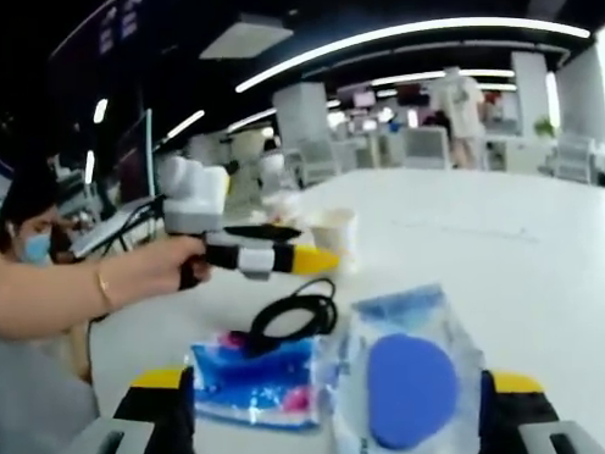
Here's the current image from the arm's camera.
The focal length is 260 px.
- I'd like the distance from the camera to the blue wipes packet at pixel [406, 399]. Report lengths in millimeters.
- about 147 millimeters
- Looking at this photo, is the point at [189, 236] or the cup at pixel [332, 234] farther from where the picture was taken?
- the cup at pixel [332, 234]
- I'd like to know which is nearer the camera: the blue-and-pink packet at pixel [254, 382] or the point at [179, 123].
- the blue-and-pink packet at pixel [254, 382]
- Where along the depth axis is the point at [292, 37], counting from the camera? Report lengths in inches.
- about 129.3 inches
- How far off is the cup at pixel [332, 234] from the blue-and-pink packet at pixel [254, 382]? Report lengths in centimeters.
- about 20.0 centimeters
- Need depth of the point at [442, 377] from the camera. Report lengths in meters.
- about 0.153 meters
